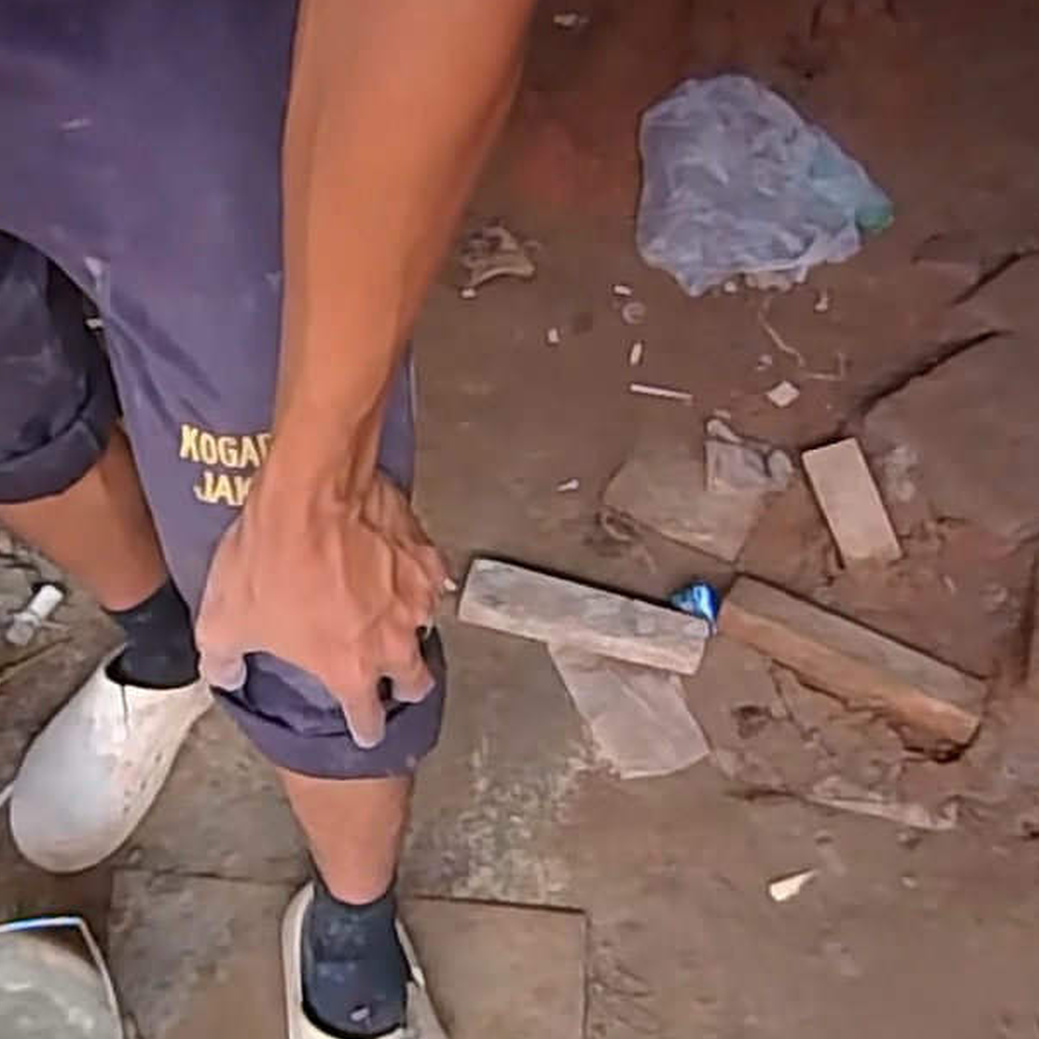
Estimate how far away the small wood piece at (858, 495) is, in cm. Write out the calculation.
Edge pixels: (832, 442), (881, 564)
Real size ≈ 13.8 cm
Apparent size = √((881 - 832)² + (564 - 442)²) = 131 px
Focal length ≈ 1200 px
Distance = focal length · real size / apparent size = 1200 · 13.8 / 131 = 126.4 cm
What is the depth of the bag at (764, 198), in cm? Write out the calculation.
Edge pixels: (638, 204), (892, 204)
Real size ≈ 32.2 cm
Apparent size = 892 - 638 = 254 px
Distance = focal length · real size / apparent size = 1200 · 32.2 / 254 = 152.1 cm
